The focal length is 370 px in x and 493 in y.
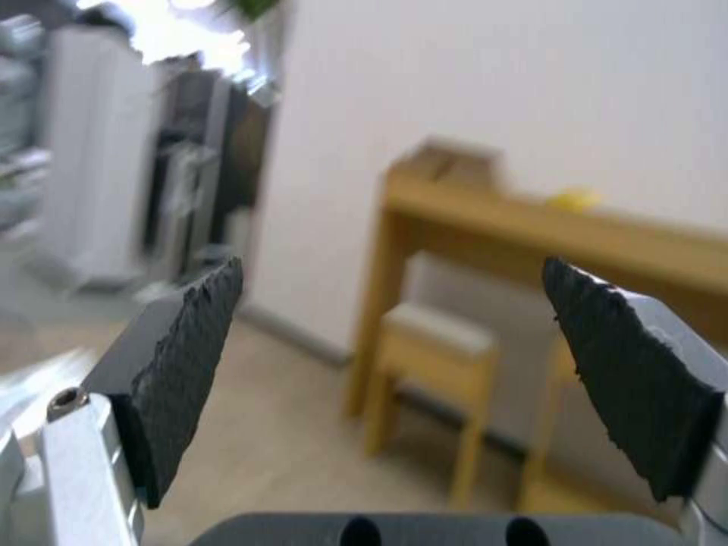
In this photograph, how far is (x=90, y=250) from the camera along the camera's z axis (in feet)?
6.643

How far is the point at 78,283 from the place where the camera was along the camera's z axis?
6.717 feet

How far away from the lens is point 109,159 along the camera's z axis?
2023mm

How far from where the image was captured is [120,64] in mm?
2007

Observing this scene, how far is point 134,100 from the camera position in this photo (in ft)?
7.030

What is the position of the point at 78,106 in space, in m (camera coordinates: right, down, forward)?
(-1.476, -0.641, 1.877)

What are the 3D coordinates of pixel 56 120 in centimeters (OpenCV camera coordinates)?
(-154.1, -56.7, 182.1)

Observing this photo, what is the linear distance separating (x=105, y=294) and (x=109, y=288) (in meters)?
0.064

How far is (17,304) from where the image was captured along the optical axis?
69.42 inches

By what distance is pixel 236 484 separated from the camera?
100.1cm

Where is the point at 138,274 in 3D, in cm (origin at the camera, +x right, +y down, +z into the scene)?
(-148.4, 0.7, 238.9)

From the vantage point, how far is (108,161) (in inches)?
79.47

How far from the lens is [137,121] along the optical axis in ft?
6.988
